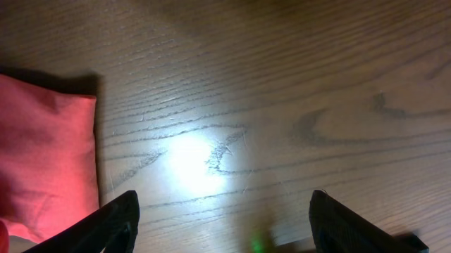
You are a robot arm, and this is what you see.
How far is the orange fabric near column 49, row 196 in front of your fingers, counting only the direction they point? (Unit: meters) Leave out the unit.
0.084
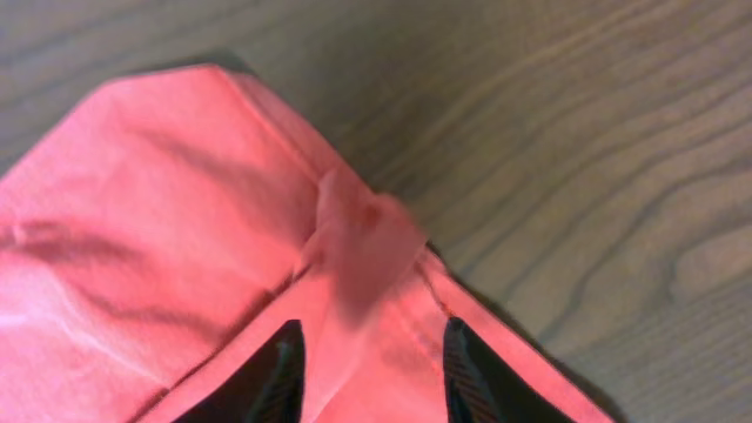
How far is the orange fabric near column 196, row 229 in front of your fingers, counting only the direction they point? (Unit: meters) Leave out the unit.
0.080
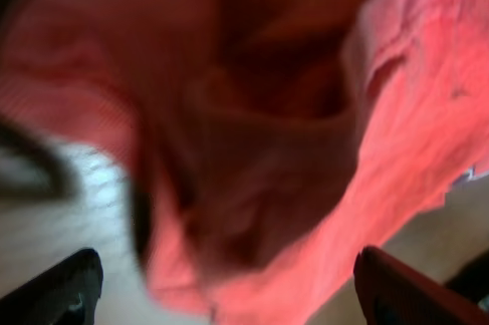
How far is the orange fabric near column 225, row 72 in front of your fingers, counting only the direction they point? (Unit: meters) Leave out the unit.
0.031
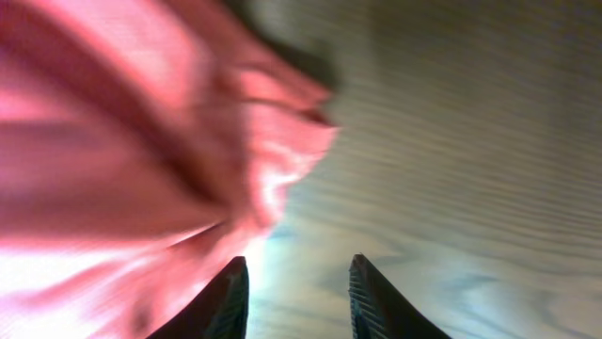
How far is the orange fabric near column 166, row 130 in front of your fingers, counting only the direction they point? (Unit: meters) Leave out the unit.
0.084
